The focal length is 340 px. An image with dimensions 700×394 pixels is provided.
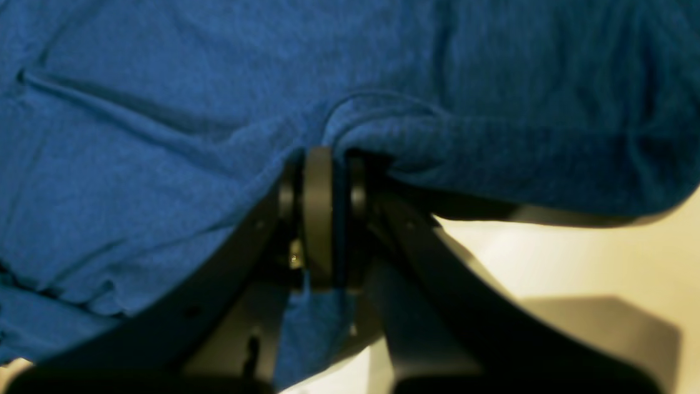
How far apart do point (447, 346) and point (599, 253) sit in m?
0.09

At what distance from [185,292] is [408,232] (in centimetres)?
4.7

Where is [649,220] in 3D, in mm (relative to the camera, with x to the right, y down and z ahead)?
(97, 8, 110)

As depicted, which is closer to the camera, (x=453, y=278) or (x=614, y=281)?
(x=453, y=278)

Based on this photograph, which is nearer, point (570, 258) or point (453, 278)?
point (453, 278)

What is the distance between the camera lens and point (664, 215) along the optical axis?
0.11m

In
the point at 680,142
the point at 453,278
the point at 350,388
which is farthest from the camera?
the point at 350,388

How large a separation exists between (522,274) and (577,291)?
0.02 meters

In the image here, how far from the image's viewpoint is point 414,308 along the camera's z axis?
0.224ft

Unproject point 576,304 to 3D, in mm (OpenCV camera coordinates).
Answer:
(80, 38, 120)

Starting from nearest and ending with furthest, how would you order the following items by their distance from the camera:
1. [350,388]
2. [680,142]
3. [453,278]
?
[453,278], [680,142], [350,388]

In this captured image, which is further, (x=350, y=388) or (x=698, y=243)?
(x=350, y=388)

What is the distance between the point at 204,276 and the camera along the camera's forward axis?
0.217ft

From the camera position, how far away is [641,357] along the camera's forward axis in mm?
111

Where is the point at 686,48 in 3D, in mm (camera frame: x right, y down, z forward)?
(106, -47, 105)

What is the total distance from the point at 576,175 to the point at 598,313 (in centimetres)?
4.9

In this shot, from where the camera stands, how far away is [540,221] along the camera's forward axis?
12.2cm

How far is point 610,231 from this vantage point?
0.378 ft

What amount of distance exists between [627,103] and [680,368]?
87mm

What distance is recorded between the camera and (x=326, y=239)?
9.0cm

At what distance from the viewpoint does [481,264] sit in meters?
0.13

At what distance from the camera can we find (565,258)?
12.2 centimetres
